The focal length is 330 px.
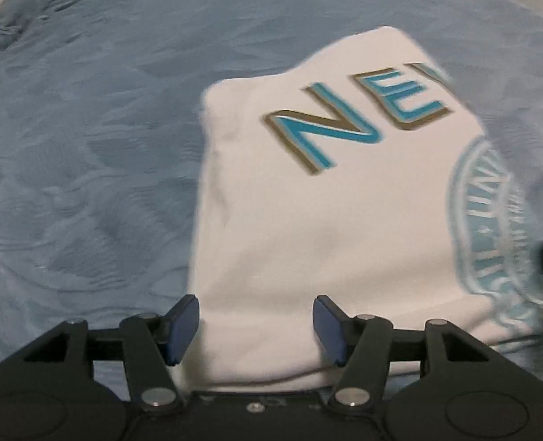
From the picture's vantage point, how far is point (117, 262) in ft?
0.755

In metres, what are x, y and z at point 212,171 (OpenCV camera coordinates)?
(-0.045, -0.038, 0.254)

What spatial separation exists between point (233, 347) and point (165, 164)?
0.647ft

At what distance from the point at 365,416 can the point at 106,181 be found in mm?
297

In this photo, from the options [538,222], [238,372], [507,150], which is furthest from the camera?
[507,150]

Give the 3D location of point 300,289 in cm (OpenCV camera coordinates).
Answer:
(1.6, 3.6, 17.3)

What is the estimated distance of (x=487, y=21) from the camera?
0.485 meters

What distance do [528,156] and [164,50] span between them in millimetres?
532

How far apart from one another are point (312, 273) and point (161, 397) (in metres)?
0.127

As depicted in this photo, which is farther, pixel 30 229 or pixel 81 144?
pixel 81 144

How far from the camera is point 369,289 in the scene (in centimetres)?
16.9

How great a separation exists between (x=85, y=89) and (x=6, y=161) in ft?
0.558

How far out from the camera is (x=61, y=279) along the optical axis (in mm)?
223

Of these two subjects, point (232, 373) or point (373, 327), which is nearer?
point (373, 327)

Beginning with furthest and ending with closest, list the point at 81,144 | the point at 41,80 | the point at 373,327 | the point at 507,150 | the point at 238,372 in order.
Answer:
the point at 41,80 → the point at 81,144 → the point at 507,150 → the point at 238,372 → the point at 373,327

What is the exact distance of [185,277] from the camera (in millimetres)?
217

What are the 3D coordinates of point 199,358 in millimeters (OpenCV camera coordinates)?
(-36, 68, 154)

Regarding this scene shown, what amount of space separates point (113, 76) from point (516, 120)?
0.552 metres

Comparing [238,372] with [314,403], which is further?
[238,372]

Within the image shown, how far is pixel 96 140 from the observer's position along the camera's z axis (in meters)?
0.339

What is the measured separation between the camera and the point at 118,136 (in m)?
0.338

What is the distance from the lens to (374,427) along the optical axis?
5.3 centimetres

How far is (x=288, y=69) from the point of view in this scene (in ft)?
1.271
